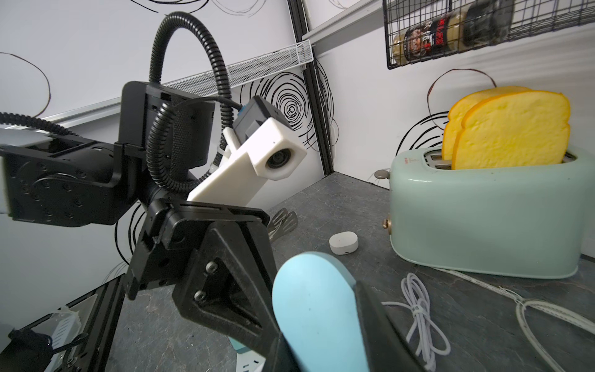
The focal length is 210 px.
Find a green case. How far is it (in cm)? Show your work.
Location: (500, 221)
Edge pixels: (492, 168), (492, 273)
Size in the image = 273 − 168 = 105 px
Actual size ≈ 14.7 cm
Depth = focal length × actual size / size in the image = 210 × 14.7 / 105 = 29.4 cm
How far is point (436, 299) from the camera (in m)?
0.305
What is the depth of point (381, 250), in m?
0.403
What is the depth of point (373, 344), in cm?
6.2
